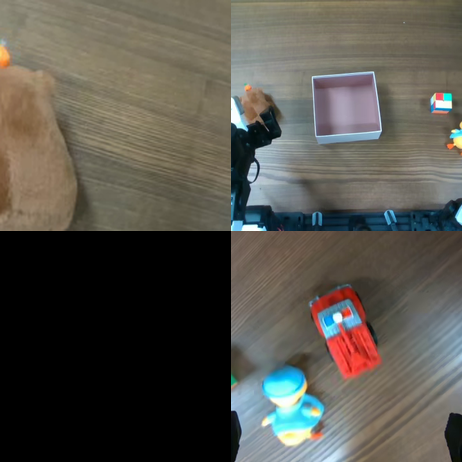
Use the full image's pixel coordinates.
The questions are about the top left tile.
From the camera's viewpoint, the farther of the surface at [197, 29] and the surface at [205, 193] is the surface at [197, 29].
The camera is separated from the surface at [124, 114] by 13.9 inches.
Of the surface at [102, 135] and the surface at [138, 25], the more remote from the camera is the surface at [138, 25].
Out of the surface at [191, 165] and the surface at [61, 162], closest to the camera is the surface at [61, 162].
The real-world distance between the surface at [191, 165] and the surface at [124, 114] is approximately 2.6 inches.
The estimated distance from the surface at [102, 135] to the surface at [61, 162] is 4.0 inches.
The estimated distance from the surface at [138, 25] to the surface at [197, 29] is 2.3 inches.
